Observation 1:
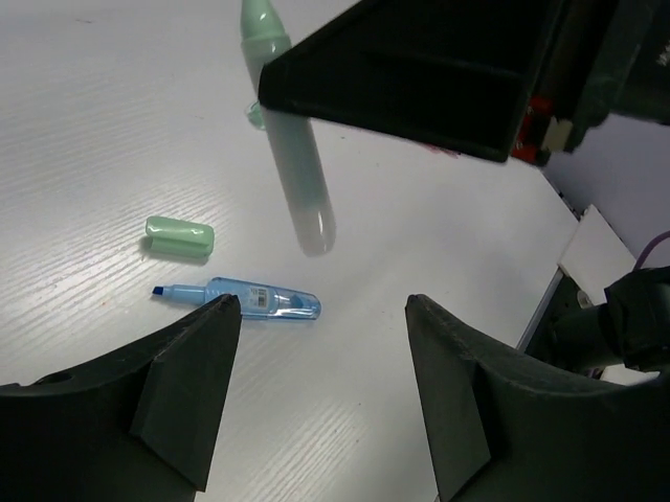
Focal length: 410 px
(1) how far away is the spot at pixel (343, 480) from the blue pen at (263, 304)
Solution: Looks like 5 inches.
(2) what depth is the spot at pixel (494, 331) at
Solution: The depth is 16 inches.
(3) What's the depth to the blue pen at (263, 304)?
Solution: Close to 11 inches.
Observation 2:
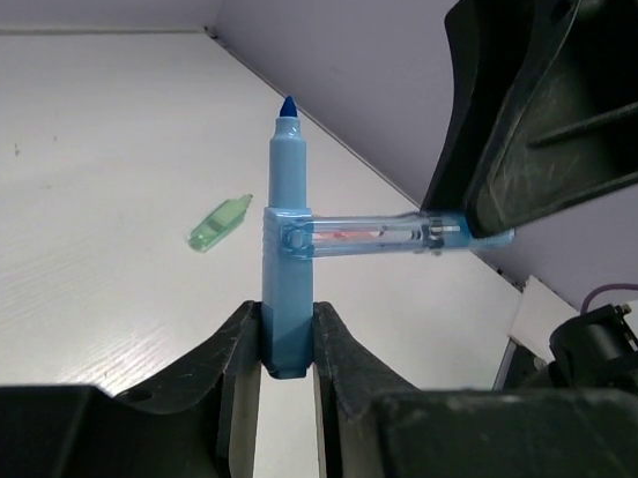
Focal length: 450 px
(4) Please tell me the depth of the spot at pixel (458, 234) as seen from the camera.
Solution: Estimated at 6 inches.
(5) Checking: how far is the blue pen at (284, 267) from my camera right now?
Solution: The depth is 5 inches.
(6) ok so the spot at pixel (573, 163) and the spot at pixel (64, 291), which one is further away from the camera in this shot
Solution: Farther: the spot at pixel (64, 291)
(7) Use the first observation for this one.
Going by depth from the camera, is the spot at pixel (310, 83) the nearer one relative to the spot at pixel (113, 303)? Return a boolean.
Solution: True
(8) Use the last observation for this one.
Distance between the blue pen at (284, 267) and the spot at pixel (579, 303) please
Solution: Somewhere around 29 inches.
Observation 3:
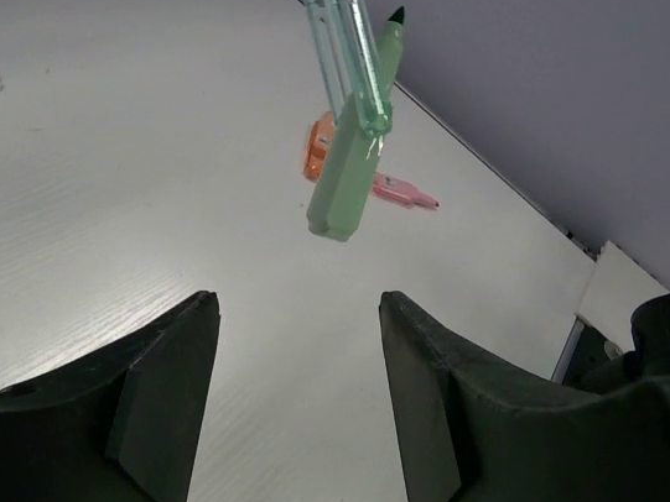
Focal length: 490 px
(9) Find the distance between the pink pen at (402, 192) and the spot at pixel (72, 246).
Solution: ~13 inches
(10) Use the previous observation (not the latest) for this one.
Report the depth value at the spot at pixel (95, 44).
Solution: 24 inches.
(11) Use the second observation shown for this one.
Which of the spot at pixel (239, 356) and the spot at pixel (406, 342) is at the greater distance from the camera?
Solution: My answer is the spot at pixel (406, 342).
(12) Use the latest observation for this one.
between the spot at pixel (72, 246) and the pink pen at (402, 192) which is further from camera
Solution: My answer is the pink pen at (402, 192).
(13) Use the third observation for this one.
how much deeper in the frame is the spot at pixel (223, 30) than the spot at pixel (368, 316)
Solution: Something like 6 inches.
